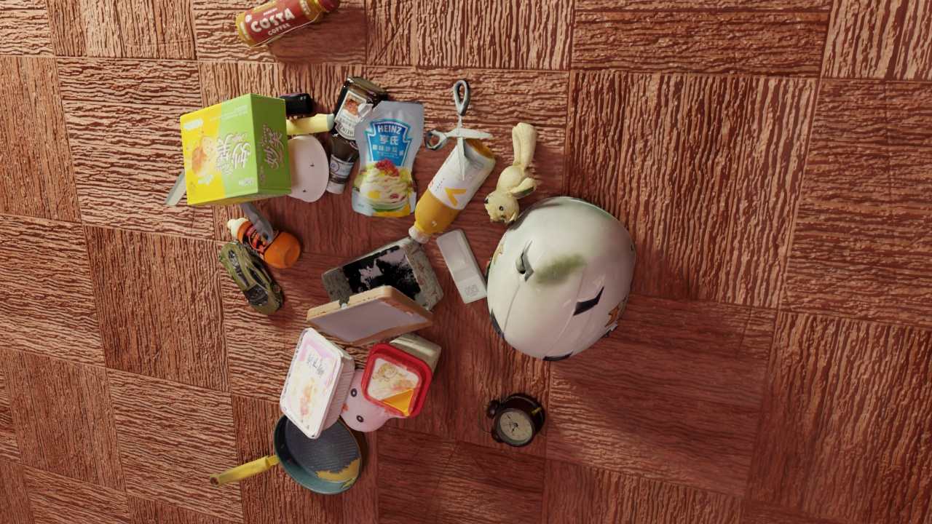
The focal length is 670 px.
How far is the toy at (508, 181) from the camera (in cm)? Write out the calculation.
Edges: (531, 124), (493, 222)
True size: about 15.9 cm
Apparent size = sqrt((531 - 493)^2 + (222 - 124)^2) = 105 px
Depth = focal length * true size / apparent size = 670 * 15.9 / 105 = 101.5 cm
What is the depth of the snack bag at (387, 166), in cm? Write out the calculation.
Edges: (390, 101), (384, 217)
True size: about 19.0 cm
Apparent size = sqrt((390 - 384)^2 + (217 - 101)^2) = 116 px
Depth = focal length * true size / apparent size = 670 * 19.0 / 116 = 109.7 cm
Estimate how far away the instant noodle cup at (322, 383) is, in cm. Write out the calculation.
Edges: (331, 341), (301, 431)
True size: about 17.7 cm
Apparent size = sqrt((331 - 301)^2 + (431 - 341)^2) = 95 px
Depth = focal length * true size / apparent size = 670 * 17.7 / 95 = 124.8 cm
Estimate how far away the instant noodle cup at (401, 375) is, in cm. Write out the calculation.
Edges: (413, 333), (387, 411)
True size: about 14.3 cm
Apparent size = sqrt((413 - 387)^2 + (411 - 333)^2) = 82 px
Depth = focal length * true size / apparent size = 670 * 14.3 / 82 = 116.8 cm
